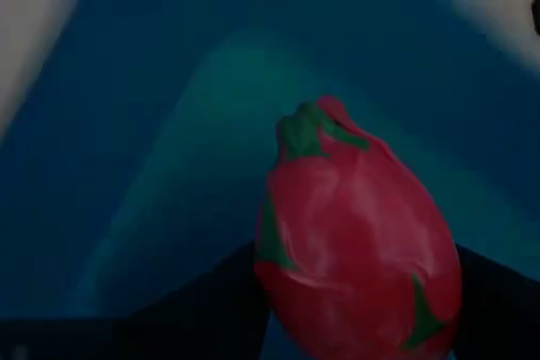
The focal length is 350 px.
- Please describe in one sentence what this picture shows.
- A dimly lit, close-up view shows a red, rounded, fruit-like object with green tips in front of dark gripper parts, with a blue and teal surface behind it.
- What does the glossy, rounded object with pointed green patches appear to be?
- A dragon fruit, possibly a toy
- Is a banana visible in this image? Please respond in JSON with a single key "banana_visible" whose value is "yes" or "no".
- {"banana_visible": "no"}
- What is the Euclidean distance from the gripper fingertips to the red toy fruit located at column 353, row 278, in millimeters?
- 37 millimetres
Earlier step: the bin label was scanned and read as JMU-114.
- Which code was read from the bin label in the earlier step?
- JMU-114
